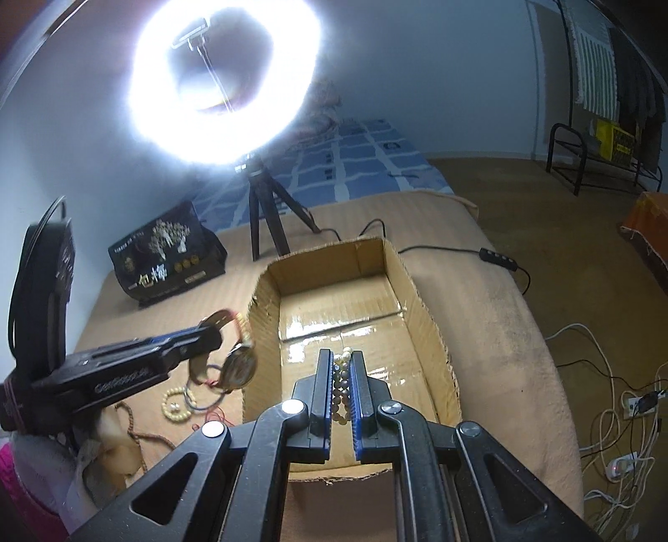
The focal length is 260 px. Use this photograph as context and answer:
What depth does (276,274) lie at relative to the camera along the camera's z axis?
1.119 ft

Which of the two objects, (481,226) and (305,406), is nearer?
(305,406)

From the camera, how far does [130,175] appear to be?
66.2cm

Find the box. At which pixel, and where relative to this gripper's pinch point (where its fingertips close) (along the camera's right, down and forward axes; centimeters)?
(422,304), offset (8.2, -2.1, 11.0)

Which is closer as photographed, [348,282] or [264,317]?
[264,317]

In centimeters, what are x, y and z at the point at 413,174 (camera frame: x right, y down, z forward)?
(20.2, -30.4, 60.6)

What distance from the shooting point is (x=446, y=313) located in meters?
0.298

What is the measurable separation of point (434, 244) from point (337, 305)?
0.192m

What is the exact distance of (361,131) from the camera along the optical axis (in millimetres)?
1058

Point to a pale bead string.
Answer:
(341, 377)

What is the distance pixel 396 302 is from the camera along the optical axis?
31.6cm

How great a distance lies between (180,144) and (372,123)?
3.911 ft

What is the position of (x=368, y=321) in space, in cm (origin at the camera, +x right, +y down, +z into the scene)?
(3.9, 3.9, 30.9)

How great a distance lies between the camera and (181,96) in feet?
0.736

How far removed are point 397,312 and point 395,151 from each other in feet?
2.268

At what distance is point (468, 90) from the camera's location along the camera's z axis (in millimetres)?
1081

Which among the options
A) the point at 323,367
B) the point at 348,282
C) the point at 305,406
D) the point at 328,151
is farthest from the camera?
the point at 328,151

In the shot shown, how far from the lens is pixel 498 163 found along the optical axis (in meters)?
1.318

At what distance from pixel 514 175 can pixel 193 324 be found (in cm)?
172.2
